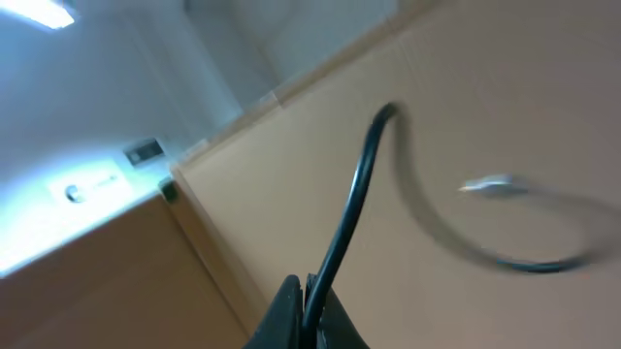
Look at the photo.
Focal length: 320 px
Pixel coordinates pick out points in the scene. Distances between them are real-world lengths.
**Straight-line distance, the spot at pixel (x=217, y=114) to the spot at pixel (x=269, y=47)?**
0.79 metres

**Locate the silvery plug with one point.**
(x=490, y=182)

